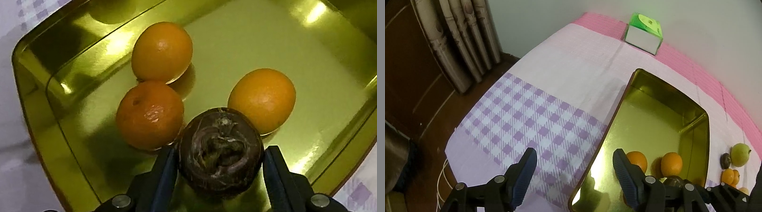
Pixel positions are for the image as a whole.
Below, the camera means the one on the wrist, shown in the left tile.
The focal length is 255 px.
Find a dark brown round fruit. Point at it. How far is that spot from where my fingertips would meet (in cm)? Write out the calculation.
Where the fingertips would meet: at (221, 157), depth ≈ 12.9 cm
Dark brown round fruit: at (219, 155), depth ≈ 10.9 cm
Ahead = object depth − fingertip depth = 10.9 − 12.9 = -2.0 cm
Right of the fingertips ≈ -0.1 cm
Down from the fingertips ≈ -0.7 cm
Total distance = √(ahead² + right² + down²) = √((-2.0)² + (-0.1)² + (-0.7)²) = 2.1 cm
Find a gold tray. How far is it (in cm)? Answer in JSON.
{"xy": [283, 31], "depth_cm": 18.8}
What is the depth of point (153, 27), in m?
0.149
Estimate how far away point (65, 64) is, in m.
0.168
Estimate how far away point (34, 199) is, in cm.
12.6
